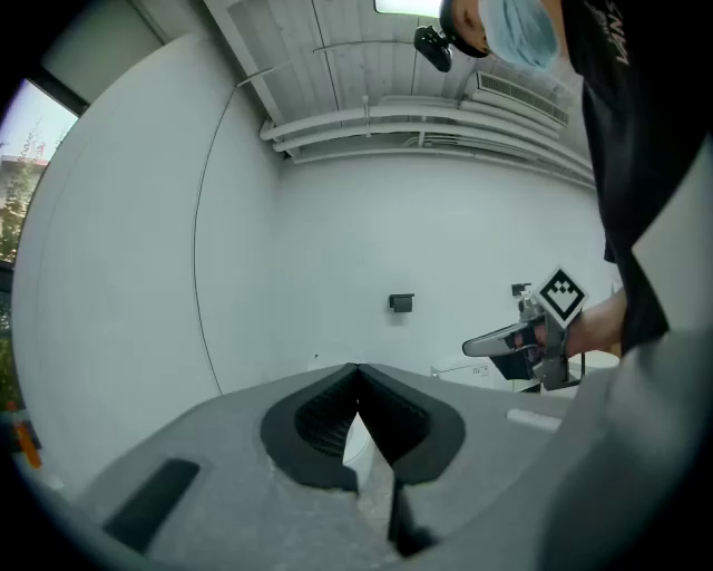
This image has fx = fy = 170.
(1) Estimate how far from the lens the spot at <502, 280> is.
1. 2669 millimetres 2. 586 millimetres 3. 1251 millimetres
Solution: 3
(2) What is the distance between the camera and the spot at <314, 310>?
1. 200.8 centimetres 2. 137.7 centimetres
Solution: 2
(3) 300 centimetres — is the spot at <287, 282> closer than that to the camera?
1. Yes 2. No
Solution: 1
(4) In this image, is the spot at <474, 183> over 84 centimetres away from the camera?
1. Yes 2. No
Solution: 1
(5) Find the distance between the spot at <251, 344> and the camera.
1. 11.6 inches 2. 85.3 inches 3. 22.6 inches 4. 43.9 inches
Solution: 4
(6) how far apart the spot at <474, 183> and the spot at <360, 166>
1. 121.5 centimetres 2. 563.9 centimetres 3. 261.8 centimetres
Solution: 1
